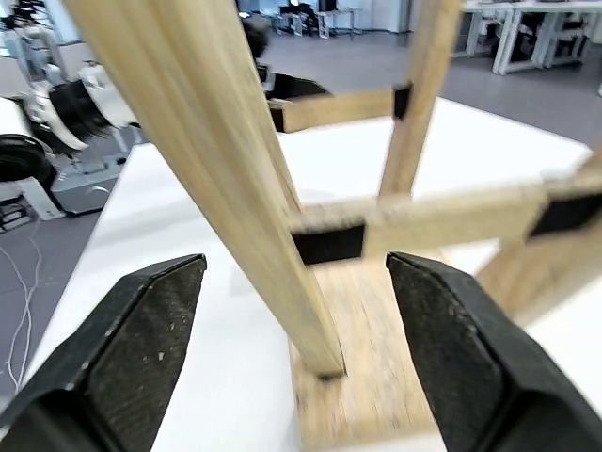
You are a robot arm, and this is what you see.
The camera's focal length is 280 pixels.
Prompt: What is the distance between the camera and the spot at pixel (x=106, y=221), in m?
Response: Around 0.415 meters.

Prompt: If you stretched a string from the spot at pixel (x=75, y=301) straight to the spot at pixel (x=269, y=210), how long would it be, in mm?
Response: Around 309 millimeters.

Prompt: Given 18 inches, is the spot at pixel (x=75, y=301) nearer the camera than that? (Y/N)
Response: Y.

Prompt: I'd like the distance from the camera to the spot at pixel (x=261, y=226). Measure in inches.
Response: Around 3.4 inches.

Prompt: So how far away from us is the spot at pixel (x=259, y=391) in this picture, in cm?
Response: Around 19.9 centimeters.

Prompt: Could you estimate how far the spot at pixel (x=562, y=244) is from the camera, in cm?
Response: Around 12.0 centimeters.

